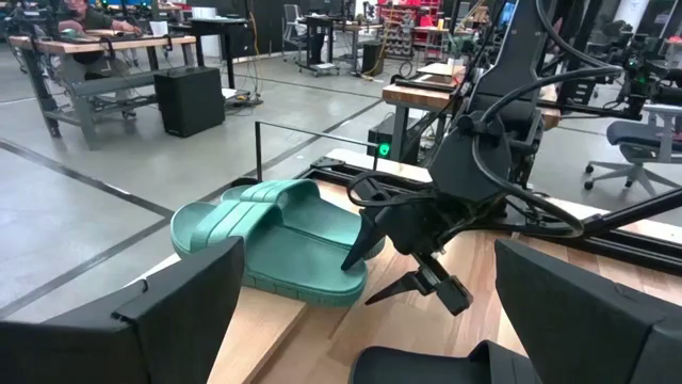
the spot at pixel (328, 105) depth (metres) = 4.69
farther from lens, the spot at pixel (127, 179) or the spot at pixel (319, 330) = spot at pixel (127, 179)
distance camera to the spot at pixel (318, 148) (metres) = 3.35
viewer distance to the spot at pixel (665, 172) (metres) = 2.66
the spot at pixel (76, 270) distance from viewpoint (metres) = 1.75
